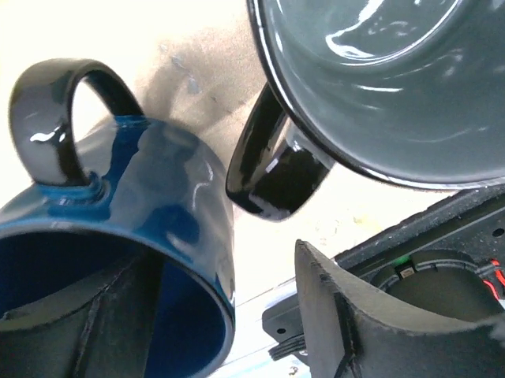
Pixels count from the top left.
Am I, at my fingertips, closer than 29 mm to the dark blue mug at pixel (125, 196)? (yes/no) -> no
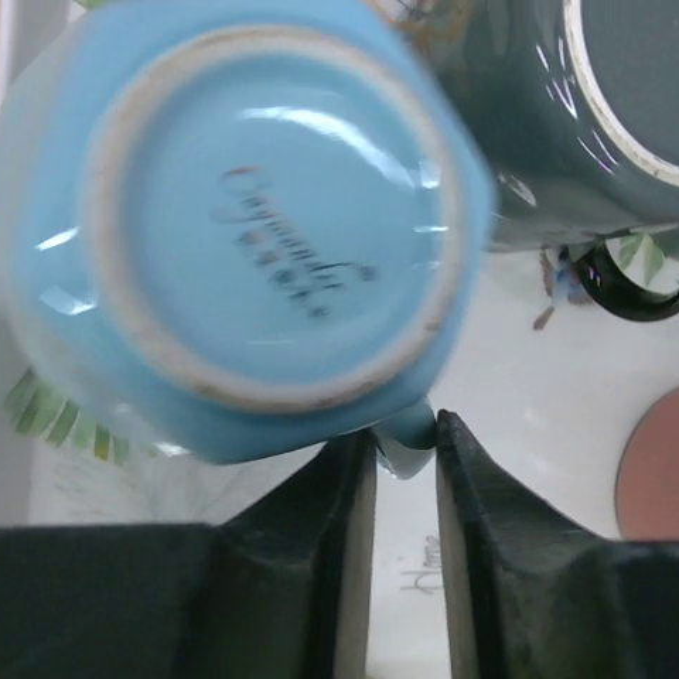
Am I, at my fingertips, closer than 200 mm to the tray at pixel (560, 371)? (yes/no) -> yes
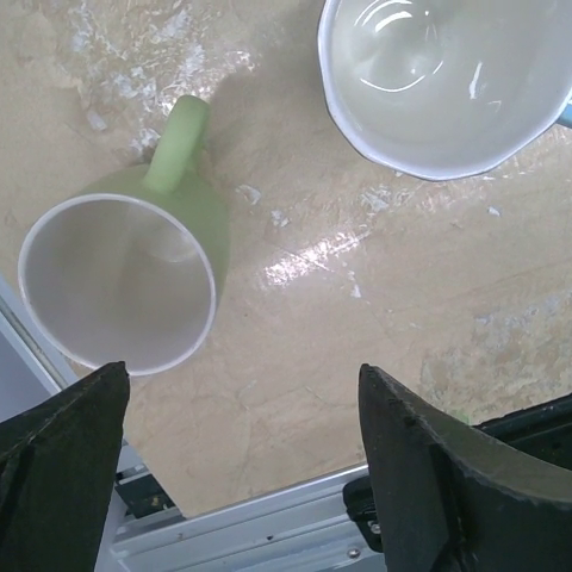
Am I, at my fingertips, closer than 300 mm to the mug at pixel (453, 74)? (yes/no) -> yes
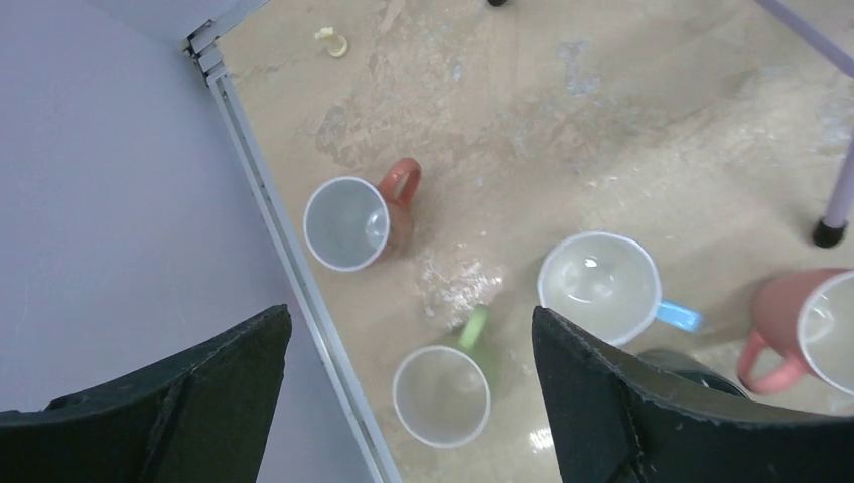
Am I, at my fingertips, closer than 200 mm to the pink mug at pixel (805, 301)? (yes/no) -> no
